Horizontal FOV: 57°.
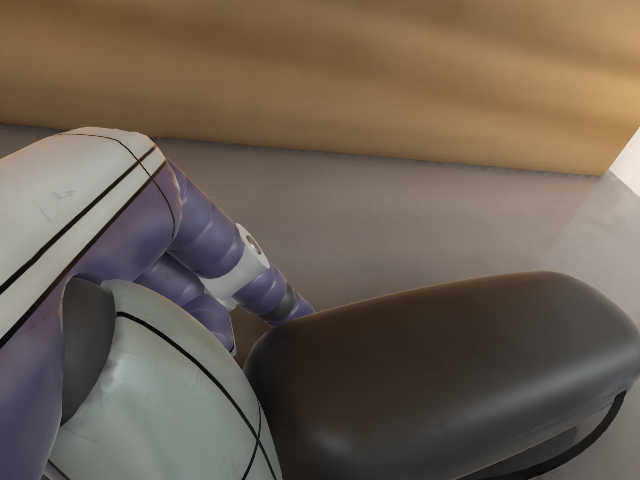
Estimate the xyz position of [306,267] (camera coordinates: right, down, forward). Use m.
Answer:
(-0.006, 0.011, 0.243)

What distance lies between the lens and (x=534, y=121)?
356 mm

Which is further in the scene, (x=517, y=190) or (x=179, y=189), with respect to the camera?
(x=517, y=190)

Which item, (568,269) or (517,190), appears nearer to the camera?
(568,269)

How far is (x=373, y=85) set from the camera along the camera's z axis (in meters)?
0.30

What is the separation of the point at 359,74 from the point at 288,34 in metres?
0.04

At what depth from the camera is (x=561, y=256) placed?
31.6 cm

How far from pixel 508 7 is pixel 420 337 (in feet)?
0.65

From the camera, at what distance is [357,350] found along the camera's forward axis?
0.539 feet

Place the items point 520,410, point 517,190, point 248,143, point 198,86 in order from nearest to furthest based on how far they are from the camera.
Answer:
point 520,410 → point 198,86 → point 248,143 → point 517,190

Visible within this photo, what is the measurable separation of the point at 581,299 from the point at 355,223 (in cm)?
10.4

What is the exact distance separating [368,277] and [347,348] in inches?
3.49

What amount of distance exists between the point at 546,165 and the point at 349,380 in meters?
0.28

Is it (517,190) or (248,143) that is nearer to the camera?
(248,143)

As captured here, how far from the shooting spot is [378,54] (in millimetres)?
287

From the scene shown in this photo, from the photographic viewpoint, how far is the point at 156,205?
0.11 m

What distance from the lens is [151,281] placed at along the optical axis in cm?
15.0

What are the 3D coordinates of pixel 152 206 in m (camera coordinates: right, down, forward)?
(-0.031, -0.006, 0.109)

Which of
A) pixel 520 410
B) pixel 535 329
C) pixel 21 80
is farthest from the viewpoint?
pixel 21 80

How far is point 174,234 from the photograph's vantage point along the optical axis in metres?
0.12

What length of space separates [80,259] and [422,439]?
102 millimetres

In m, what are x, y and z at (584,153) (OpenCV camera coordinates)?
(0.175, -0.057, 0.392)

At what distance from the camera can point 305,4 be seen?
0.26 m
